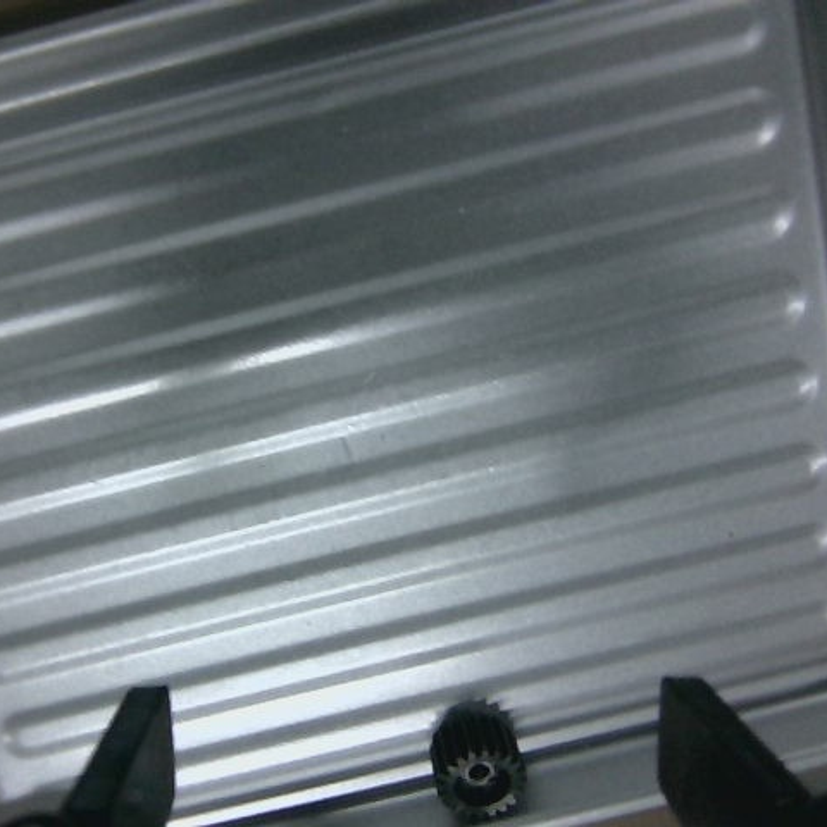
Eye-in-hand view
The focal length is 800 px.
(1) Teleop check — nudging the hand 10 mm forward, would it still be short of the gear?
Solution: yes
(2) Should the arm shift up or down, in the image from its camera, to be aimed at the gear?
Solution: down
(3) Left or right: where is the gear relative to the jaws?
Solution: right
